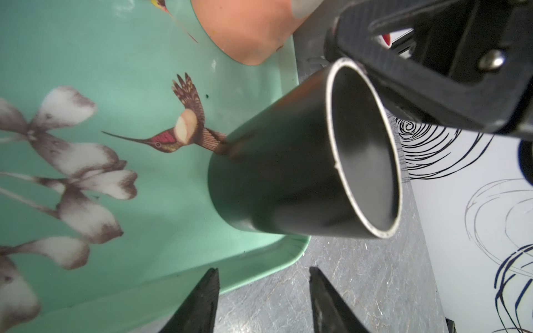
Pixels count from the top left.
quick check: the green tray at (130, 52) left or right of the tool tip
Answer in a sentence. Relative to my fingers, the green tray at (130, 52) is on my left.
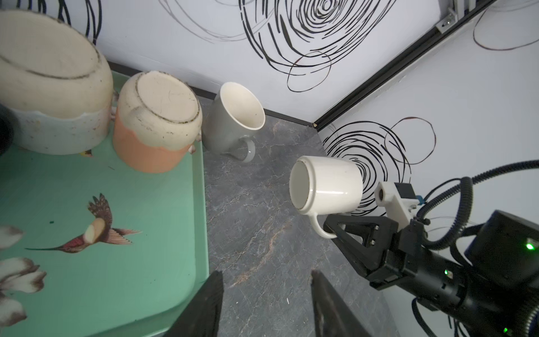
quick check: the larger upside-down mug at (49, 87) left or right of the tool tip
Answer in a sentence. Relative to my fingers, the larger upside-down mug at (49, 87) is on my left.
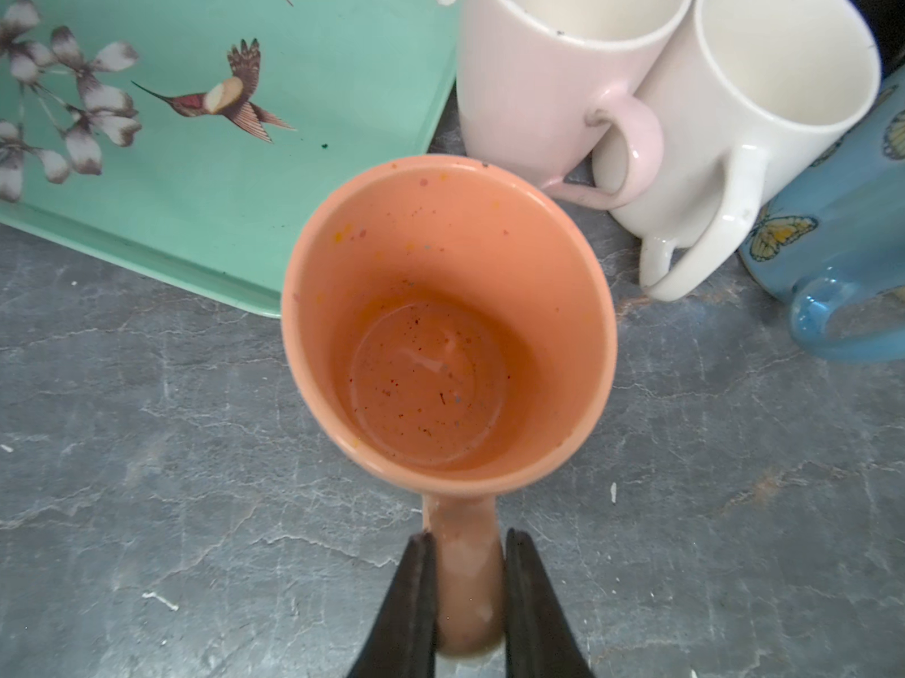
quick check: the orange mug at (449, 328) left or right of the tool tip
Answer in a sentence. Relative to my fingers, the orange mug at (449, 328) is on my left.
